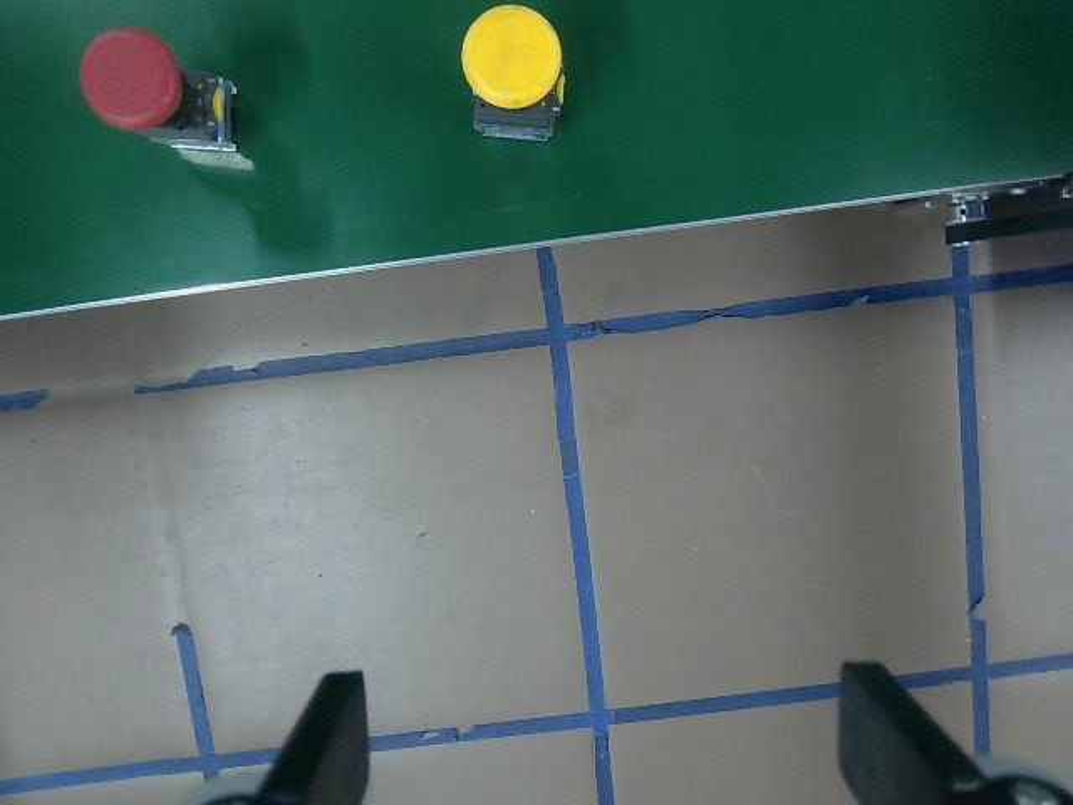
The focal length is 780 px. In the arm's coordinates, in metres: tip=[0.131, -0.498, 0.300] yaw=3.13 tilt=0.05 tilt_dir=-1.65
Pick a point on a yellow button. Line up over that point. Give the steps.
Yellow button: at (512, 54)
Going straight down, the gripper lands at: (560, 470)
Offset right in the picture ≈ -0.019 m
Offset up in the picture ≈ 0.192 m
Picture right, in the arm's axes = (cos(yaw), sin(yaw)) = (cos(3.13), sin(3.13)) = (-1.000, 0.012)
Picture up, in the arm's axes = (-sin(yaw), cos(yaw)) = (-0.012, -1.000)
Move = offset right · picture right + offset up · picture up = -0.019 · (-1.000, 0.012) + 0.192 · (-0.012, -1.000) = (0.017, -0.192) m
Goal = tip + move = (0.131, -0.498) + (0.017, -0.192) = (0.148, -0.690) m
Distance to move = √(0.017² + (-0.192)²) = 0.193 m
Already lined up (within 0.02 m)? 0.193 ≥ 0.02, so no
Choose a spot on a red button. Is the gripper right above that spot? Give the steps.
Red button: at (131, 76)
Going straight down, the gripper lands at: (560, 470)
Offset right in the picture ≈ -0.167 m
Offset up in the picture ≈ 0.181 m
Picture right, in the arm's axes = (cos(yaw), sin(yaw)) = (cos(3.13), sin(3.13)) = (-1.000, 0.012)
Picture up, in the arm's axes = (-sin(yaw), cos(yaw)) = (-0.012, -1.000)
Move = offset right · picture right + offset up · picture up = -0.167 · (-1.000, 0.012) + 0.181 · (-0.012, -1.000) = (0.165, -0.183) m
Goal = tip + move = (0.131, -0.498) + (0.165, -0.183) = (0.296, -0.681) m
Distance to move = √(0.165² + (-0.183)²) = 0.246 m
Lined up (within 0.02 m)? 0.246 ≥ 0.02, so no
